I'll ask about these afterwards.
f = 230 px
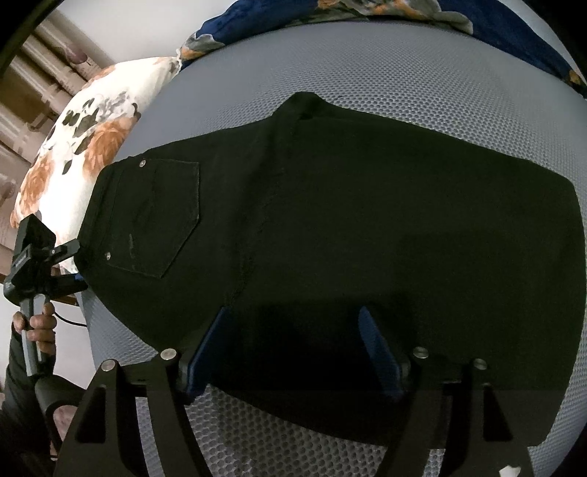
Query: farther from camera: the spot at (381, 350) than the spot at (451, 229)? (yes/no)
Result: No
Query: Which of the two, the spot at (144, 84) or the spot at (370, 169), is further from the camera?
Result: The spot at (144, 84)
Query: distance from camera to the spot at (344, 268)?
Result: 0.126 metres
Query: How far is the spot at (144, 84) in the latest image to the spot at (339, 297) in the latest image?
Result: 0.649 metres
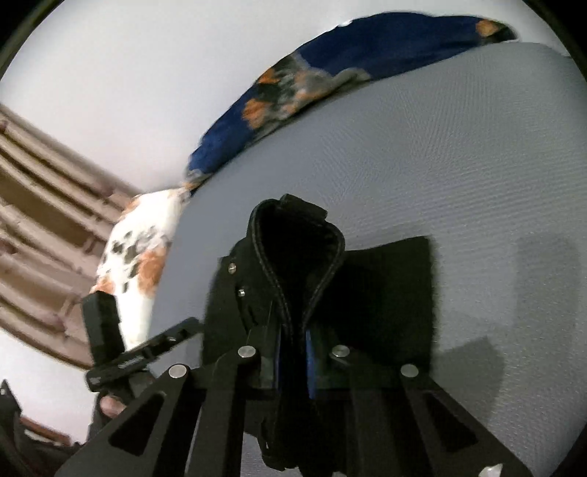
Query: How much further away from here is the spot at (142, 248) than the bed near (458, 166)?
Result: 0.496 metres
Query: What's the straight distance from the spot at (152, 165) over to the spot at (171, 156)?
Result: 0.142 metres
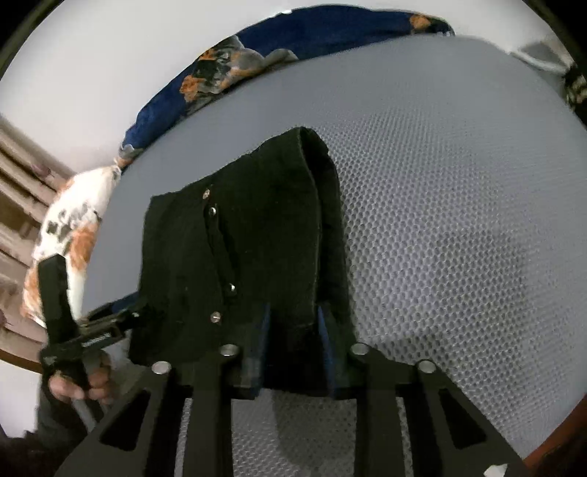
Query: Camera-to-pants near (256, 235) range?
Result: 0.158 metres
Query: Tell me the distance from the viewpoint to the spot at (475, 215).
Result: 0.135 metres
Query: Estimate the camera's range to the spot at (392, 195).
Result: 0.174 metres
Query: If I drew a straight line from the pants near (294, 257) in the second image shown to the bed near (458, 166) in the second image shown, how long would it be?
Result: 0.194 metres
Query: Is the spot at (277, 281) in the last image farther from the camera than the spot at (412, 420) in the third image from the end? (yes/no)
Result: Yes
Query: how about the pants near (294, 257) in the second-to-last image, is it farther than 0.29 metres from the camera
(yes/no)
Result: No
